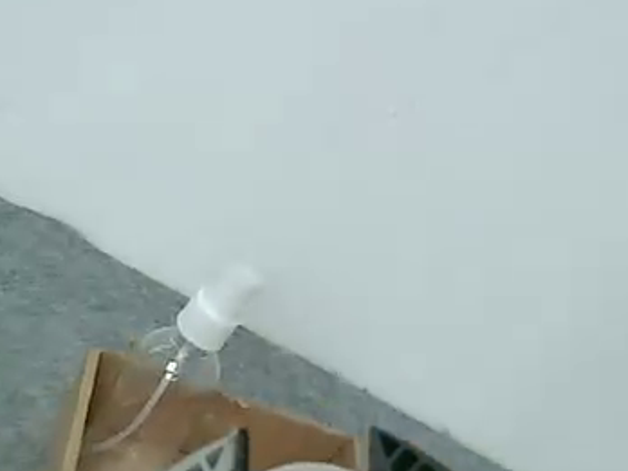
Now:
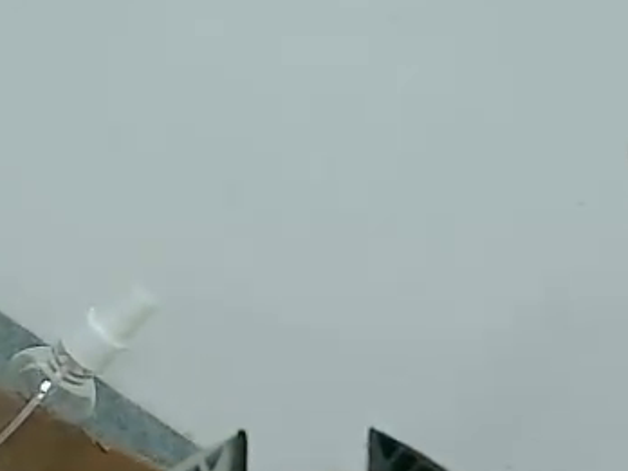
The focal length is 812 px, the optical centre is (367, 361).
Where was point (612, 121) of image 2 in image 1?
out of view
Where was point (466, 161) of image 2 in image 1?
[588, 53]
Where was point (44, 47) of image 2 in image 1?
[141, 14]
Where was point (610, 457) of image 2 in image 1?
out of view
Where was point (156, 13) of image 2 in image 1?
out of view
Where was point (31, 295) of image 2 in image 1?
[169, 257]
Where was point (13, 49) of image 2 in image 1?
[113, 22]
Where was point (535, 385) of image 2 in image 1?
out of view
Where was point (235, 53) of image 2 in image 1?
out of view
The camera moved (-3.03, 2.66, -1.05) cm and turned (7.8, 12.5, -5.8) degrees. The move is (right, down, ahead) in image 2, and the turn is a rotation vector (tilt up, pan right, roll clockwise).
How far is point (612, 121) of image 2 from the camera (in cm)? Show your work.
In image 1: out of view, so can't triangulate
Estimated depth ≈ 55.1 cm
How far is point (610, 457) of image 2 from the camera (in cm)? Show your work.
In image 1: out of view, so can't triangulate
Estimated depth ≈ 65.7 cm
